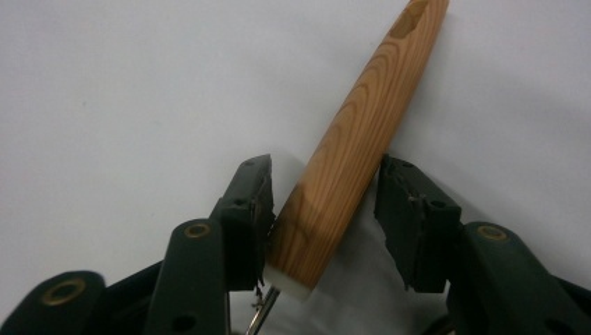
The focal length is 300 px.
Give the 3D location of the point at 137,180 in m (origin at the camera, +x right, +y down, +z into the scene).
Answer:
(-0.071, 0.006, 0.136)

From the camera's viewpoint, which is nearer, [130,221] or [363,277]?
[363,277]

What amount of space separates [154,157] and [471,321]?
131mm

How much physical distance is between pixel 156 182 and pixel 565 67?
0.554 ft

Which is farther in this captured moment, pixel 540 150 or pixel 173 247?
pixel 540 150

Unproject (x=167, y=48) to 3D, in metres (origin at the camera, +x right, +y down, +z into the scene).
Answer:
(-0.065, -0.062, 0.155)

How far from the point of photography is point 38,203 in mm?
144

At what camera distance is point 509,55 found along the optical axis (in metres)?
0.117

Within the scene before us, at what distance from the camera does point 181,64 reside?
0.491 ft

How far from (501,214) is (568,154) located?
0.032m

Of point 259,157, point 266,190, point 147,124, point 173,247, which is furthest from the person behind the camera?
point 147,124

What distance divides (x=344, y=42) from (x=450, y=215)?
0.308 feet

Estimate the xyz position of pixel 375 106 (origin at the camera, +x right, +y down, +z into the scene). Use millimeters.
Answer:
(28, -21, 105)

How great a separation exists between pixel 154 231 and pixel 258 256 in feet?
0.236

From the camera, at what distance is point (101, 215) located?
0.135 metres

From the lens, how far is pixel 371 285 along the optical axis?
106 mm

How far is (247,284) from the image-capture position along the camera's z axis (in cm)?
7.7

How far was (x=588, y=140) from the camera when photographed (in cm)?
10.4

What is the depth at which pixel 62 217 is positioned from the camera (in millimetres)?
139

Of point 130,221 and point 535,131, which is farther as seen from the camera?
point 130,221

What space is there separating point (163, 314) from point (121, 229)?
3.88 inches

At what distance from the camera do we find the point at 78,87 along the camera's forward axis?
0.160 metres

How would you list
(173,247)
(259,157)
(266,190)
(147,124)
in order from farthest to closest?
(147,124)
(259,157)
(266,190)
(173,247)
